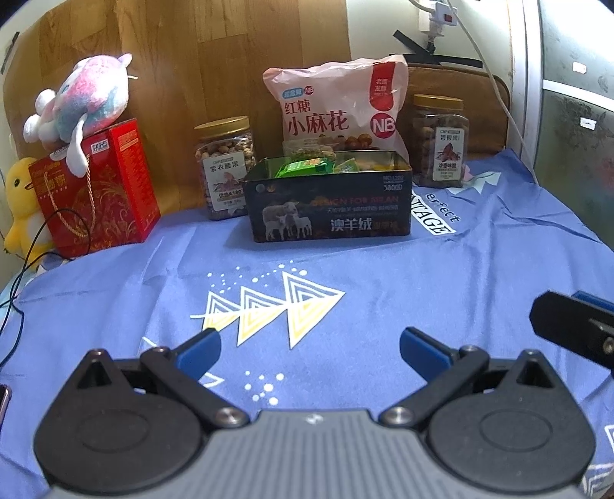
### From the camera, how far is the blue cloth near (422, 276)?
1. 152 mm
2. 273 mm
2. 273 mm

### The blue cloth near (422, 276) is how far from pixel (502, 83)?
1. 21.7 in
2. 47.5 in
1. 21.7 in

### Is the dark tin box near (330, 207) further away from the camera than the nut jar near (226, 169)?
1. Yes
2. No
2. No

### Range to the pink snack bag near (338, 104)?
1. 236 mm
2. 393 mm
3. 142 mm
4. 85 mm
2. 393 mm

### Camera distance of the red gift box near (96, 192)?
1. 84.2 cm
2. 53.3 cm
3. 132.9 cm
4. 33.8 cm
4. 33.8 cm

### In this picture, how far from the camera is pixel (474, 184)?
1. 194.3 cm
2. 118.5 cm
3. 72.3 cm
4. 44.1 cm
4. 44.1 cm

